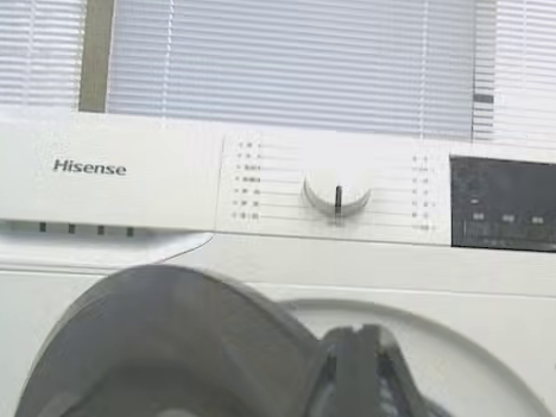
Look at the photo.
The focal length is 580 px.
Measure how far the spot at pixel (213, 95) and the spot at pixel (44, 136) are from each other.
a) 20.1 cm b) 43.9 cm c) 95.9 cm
c
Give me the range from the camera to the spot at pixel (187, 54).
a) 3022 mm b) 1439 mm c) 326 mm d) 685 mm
b
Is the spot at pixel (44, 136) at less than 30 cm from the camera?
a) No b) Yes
a
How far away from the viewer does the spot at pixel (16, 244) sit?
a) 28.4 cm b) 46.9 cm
b
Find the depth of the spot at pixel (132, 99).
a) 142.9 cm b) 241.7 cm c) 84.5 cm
a
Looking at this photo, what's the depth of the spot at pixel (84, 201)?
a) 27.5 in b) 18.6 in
b
